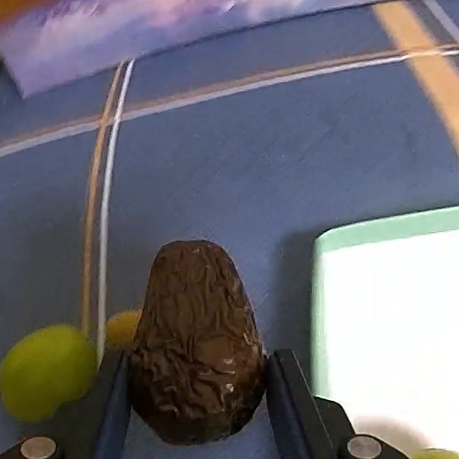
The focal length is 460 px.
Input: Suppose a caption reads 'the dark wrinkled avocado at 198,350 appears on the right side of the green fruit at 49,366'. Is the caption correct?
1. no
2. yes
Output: 2
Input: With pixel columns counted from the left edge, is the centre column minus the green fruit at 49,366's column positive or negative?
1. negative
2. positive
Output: 2
